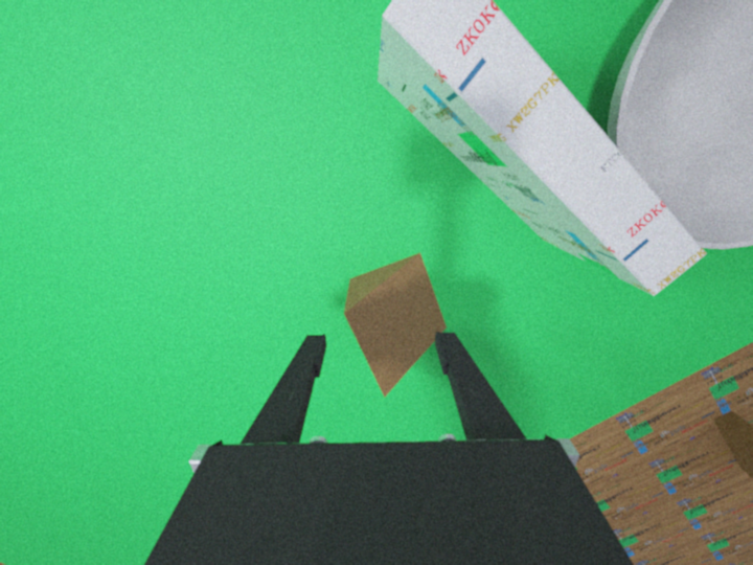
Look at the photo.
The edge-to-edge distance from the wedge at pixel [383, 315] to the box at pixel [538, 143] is 0.059 meters.
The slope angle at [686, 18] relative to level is 32°.
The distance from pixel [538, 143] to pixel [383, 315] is 0.121 meters.
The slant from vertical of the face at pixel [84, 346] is 90°.
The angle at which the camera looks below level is 68°.
